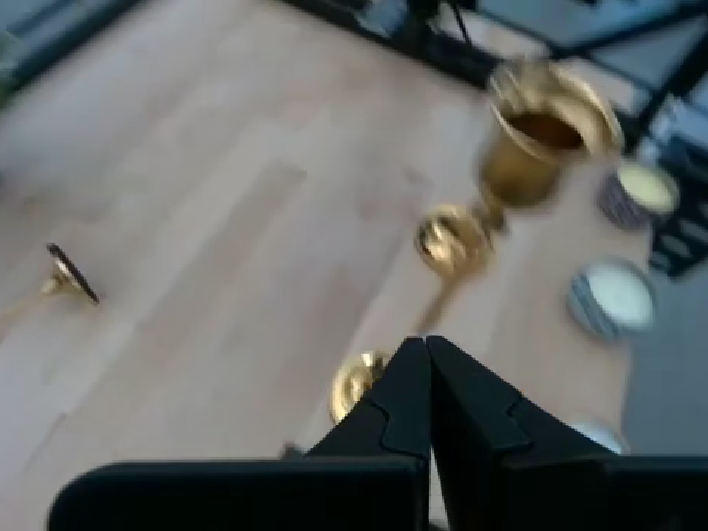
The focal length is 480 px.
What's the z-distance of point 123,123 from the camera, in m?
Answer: The camera is 0.589 meters from point 123,123.
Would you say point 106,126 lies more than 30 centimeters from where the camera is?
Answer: yes
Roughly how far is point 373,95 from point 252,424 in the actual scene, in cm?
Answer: About 47.2 centimeters.
